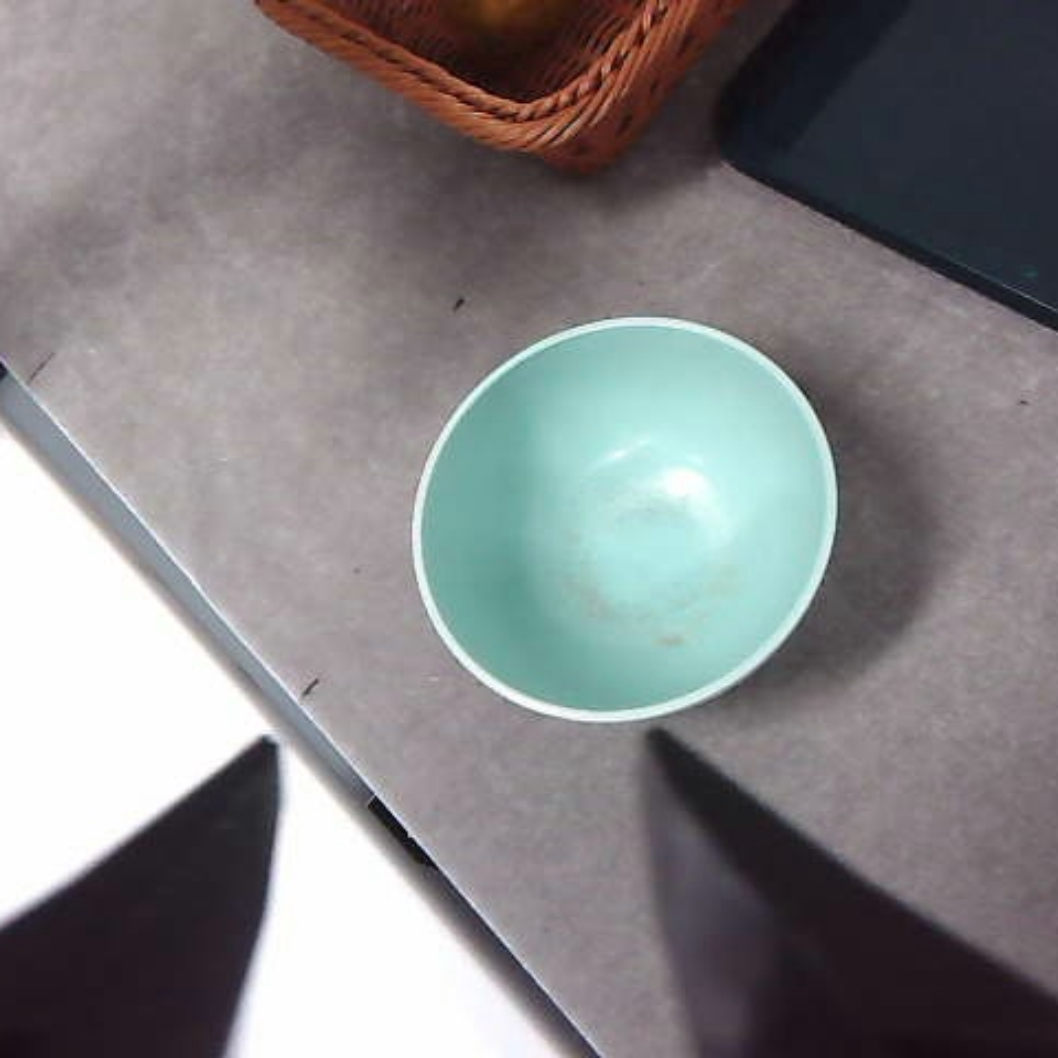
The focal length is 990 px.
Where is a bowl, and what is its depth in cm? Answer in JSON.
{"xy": [627, 497], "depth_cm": 33.3}
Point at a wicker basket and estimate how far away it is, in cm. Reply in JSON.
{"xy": [574, 100], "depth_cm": 32.0}
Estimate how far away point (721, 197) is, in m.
0.36
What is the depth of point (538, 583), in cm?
33.0
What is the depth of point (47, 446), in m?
0.45
